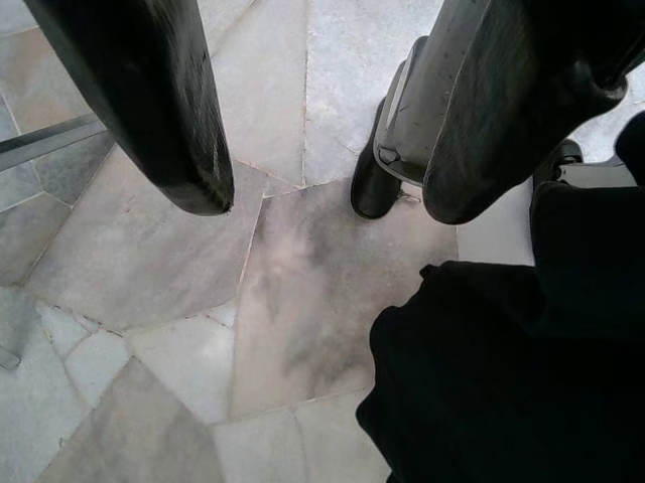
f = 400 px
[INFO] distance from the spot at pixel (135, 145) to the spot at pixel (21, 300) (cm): 73
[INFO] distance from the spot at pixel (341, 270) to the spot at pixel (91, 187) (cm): 41
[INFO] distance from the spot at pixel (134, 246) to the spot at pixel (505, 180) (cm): 64
